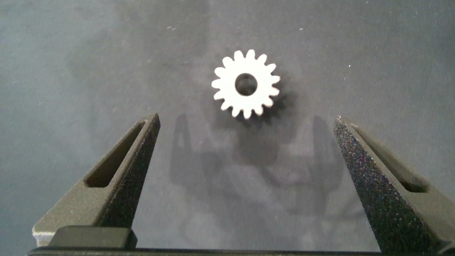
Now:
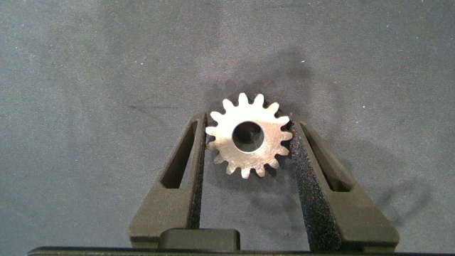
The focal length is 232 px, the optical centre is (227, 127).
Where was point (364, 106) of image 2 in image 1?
[349, 65]
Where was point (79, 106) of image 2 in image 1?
[120, 63]
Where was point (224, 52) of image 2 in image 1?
[239, 21]
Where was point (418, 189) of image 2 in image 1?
[395, 136]
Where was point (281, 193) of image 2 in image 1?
[284, 139]
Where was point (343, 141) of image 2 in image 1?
[333, 95]
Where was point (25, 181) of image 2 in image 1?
[70, 128]
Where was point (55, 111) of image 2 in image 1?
[100, 67]
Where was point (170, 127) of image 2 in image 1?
[194, 82]
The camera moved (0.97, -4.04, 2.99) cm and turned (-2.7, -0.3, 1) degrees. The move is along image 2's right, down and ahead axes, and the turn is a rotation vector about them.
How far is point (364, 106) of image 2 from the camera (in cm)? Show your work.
In image 1: (349, 65)
Lens distortion: small
Without the rotation = (349, 65) rotated by (2.7, 0.3, -1) degrees = (351, 51)
Parallax in y = 51 − 106 = -55 px
Pixels from centre = 51 − 127 = -76 px
Depth = (focal length × move down − pixels from centre × move ahead) ÷ parallax = (232 × (-4.04) − (-76) × 2.99) ÷ (-55) = (-937.28 − (-227.24)) ÷ (-55) = -710.04 ÷ (-55) = 12.9 cm
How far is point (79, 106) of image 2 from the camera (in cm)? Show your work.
In image 1: (120, 63)
Lens distortion: small
Without the rotation = (120, 63) rotated by (2.7, 0.3, -1) degrees = (119, 53)
Parallax in y = 53 − 106 = -53 px
Pixels from centre = 53 − 127 = -74 px
Depth = (focal length × move down − pixels from centre × move ahead) ÷ parallax = (232 × (-4.04) − (-74) × 2.99) ÷ (-53) = (-937.28 − (-221.26)) ÷ (-53) = -716.02 ÷ (-53) = 13.5 cm
